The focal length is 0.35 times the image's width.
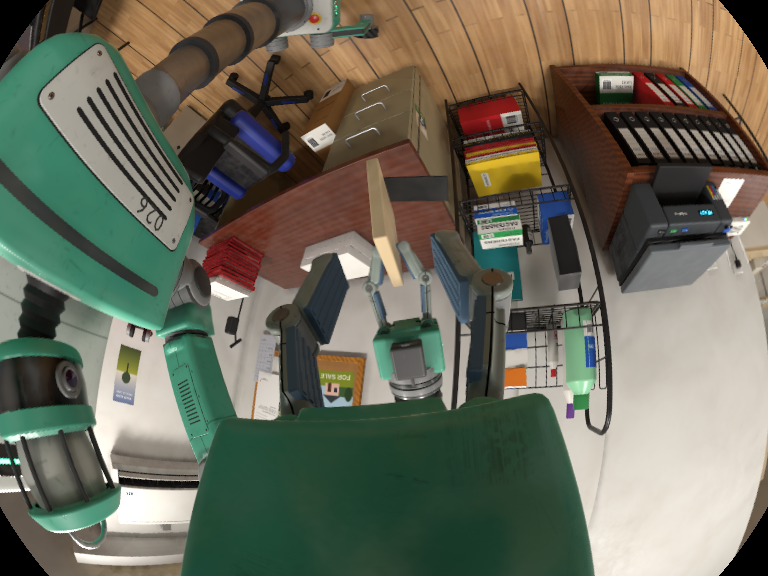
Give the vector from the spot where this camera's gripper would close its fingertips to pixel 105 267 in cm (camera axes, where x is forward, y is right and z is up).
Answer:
(4.8, -30.5, 1.5)

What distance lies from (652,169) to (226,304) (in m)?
2.435

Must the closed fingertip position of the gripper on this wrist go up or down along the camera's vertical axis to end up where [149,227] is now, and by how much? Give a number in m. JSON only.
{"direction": "up", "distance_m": 0.069}

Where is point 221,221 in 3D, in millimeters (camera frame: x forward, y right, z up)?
(1339, -960, 393)

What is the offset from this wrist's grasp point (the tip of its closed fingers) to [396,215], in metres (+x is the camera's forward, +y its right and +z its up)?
(0.792, 0.043, 0.249)

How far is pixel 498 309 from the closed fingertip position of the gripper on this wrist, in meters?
0.059

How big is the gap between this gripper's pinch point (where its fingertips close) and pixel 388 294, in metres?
1.245

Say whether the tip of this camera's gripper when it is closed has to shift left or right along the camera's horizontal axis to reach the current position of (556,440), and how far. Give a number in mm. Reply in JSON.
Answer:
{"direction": "right", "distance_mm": 26}

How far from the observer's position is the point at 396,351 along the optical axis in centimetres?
25.0

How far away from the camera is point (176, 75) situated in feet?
0.762

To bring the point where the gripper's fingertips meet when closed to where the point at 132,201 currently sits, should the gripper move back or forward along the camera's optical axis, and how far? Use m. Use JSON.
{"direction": "forward", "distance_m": 0.073}

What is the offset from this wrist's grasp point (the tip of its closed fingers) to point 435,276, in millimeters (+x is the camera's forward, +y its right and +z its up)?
(1147, 248, 48)

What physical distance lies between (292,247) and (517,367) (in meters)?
1.068

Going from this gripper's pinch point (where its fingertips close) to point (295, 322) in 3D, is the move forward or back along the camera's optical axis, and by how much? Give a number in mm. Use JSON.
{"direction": "back", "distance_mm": 31}

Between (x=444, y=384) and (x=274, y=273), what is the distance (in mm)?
1166

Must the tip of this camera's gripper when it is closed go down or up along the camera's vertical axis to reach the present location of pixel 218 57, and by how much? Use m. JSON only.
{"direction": "up", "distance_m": 0.419}

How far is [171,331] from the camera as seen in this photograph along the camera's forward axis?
35.5 centimetres

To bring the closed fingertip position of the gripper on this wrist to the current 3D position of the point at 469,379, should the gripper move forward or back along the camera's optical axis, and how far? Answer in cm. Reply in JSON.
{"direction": "back", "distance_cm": 6.1}

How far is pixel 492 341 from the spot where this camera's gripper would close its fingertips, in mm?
69

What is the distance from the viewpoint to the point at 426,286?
274mm
